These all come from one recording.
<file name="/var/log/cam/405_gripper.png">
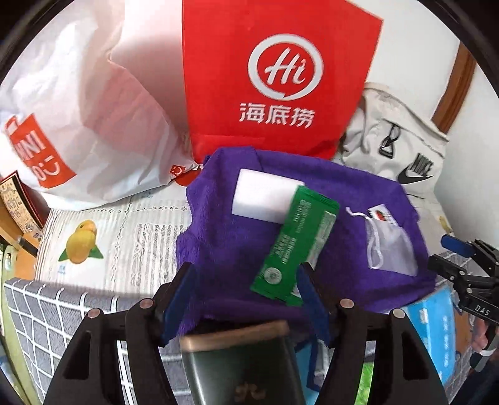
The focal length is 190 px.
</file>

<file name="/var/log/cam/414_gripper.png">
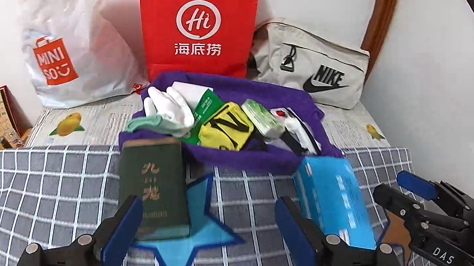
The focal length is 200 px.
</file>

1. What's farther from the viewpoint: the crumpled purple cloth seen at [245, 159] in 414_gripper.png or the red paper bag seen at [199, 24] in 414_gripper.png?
In terms of distance to the camera, between the crumpled purple cloth seen at [245, 159] in 414_gripper.png and the red paper bag seen at [199, 24] in 414_gripper.png the larger belongs to the red paper bag.
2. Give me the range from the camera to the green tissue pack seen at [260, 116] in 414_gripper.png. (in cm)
The range from the camera to the green tissue pack seen at [260, 116] in 414_gripper.png is 33.4 cm.
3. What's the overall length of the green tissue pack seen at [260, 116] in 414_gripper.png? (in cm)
At its longest, the green tissue pack seen at [260, 116] in 414_gripper.png measures roughly 8.8 cm.
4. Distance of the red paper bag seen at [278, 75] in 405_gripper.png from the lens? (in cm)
The camera sees the red paper bag seen at [278, 75] in 405_gripper.png at a depth of 16.9 cm.
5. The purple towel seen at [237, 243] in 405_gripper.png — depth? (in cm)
The camera sees the purple towel seen at [237, 243] in 405_gripper.png at a depth of 20.7 cm.
